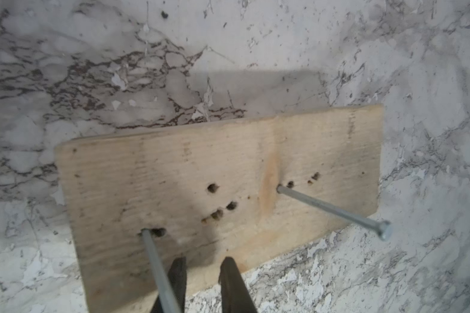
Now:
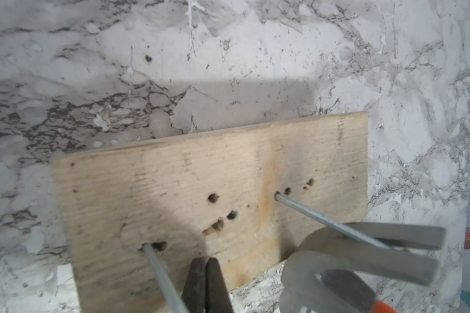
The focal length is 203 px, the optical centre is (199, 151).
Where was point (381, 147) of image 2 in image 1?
[407, 119]
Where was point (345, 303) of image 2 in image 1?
moved
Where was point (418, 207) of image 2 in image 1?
[442, 184]
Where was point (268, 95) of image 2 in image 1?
[288, 58]
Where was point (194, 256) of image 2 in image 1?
moved
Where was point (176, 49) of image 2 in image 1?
[192, 5]
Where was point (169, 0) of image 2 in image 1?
out of view
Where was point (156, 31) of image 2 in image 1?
out of view
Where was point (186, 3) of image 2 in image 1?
out of view
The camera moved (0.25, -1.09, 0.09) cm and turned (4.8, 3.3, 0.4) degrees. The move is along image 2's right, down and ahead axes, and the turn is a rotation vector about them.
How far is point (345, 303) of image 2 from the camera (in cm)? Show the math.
Match in image 1: it moved, so can't triangulate
Depth by eye ≈ 9.6 cm
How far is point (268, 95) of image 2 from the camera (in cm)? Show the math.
Match in image 1: (288, 58)
Lens distortion: small, but non-square pixels can throw off triangulation
Depth by eye ≈ 14.7 cm
